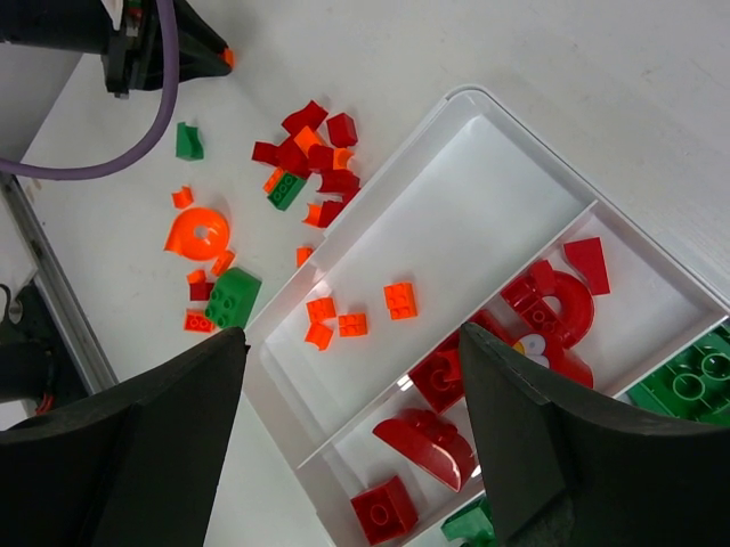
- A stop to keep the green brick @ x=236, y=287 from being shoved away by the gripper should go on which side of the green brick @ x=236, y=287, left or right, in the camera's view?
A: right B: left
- B
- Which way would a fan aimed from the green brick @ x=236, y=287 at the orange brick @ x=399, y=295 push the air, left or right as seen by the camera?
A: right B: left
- A
